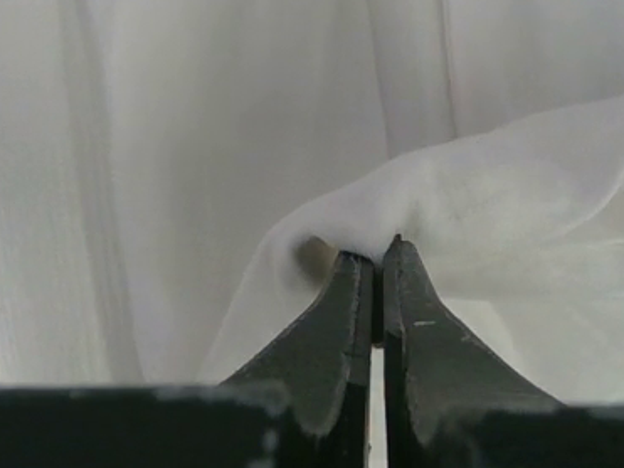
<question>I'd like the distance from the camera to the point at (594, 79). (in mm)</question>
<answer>approx. 300 mm</answer>
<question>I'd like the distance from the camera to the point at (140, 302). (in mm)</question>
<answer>approx. 255 mm</answer>
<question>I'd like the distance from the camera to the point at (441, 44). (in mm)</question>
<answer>approx. 278 mm</answer>
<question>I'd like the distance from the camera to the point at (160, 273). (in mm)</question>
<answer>approx. 256 mm</answer>
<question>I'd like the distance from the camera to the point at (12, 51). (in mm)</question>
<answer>approx. 236 mm</answer>
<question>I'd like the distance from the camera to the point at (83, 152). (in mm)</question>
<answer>approx. 245 mm</answer>
